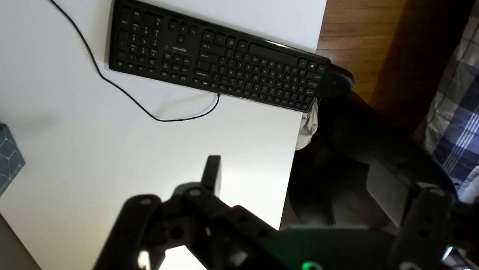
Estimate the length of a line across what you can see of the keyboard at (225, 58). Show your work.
Real size ≈ 44.2 cm
Endpoints: (111, 32), (321, 80)
Size in the image = √((321 − 111)² + (80 − 32)²) = 215 px
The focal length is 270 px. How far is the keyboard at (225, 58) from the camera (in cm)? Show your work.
Distance from the camera = focal length × real size / size in the image = 270 × 44.2 / 215 = 55.5 cm
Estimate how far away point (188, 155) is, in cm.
70.2
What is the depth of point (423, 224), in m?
0.09
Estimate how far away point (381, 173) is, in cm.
14.4
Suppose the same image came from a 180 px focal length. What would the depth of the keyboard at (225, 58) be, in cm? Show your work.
Distance from the camera = focal length × real size / size in the image = 180 × 44.2 / 215 = 37.0 cm
